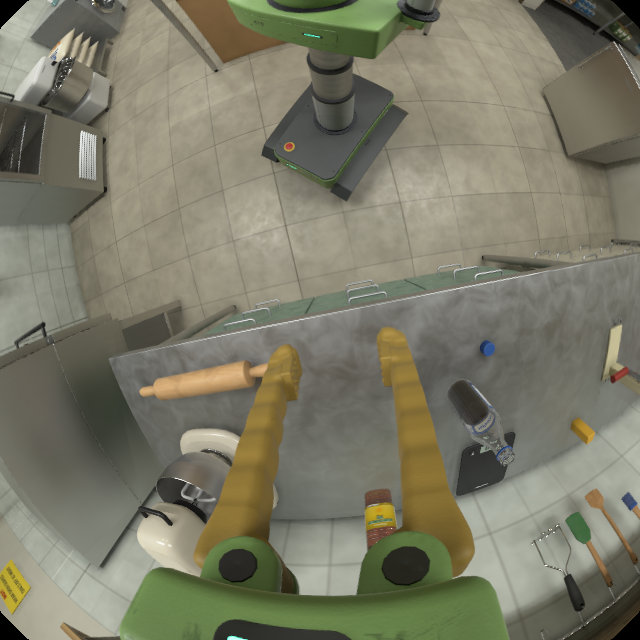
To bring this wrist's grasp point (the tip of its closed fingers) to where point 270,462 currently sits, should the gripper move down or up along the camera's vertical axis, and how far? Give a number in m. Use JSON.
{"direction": "down", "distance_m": 0.027}

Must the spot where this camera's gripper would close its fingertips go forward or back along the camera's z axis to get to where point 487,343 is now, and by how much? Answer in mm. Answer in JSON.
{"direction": "forward", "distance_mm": 295}

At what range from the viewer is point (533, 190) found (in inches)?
43.01

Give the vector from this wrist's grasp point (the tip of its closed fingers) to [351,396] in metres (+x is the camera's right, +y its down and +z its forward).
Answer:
(0.055, 0.139, 0.363)

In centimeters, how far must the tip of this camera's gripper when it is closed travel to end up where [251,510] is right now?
12.3

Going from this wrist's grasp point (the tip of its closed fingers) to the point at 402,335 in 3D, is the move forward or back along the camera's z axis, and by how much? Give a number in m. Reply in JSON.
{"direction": "back", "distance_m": 0.019}

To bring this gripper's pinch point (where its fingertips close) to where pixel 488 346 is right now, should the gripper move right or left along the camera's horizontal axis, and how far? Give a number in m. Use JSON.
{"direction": "right", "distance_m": 0.340}

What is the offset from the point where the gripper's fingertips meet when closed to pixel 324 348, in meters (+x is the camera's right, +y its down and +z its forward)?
(-0.003, 0.033, 0.340)

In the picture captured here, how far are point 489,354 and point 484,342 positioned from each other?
2.8 centimetres

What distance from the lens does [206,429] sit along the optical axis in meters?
0.576

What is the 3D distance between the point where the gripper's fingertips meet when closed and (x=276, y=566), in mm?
139

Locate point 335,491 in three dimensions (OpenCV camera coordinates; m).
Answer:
(0.043, 0.479, 0.620)

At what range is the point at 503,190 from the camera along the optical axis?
1126 millimetres

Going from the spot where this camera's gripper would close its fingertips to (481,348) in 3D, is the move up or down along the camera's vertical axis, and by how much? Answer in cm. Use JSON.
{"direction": "down", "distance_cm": 3.7}

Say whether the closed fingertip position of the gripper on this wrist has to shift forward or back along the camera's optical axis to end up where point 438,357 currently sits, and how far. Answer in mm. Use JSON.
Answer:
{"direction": "forward", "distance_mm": 327}

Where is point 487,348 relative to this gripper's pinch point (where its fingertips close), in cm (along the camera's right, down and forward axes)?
(33.9, 3.7, 29.5)

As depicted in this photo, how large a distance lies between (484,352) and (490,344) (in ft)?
0.070

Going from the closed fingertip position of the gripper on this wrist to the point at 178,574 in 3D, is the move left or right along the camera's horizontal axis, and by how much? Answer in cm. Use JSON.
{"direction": "left", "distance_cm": 3.7}

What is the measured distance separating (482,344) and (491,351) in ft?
0.085

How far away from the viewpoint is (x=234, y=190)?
1261 millimetres
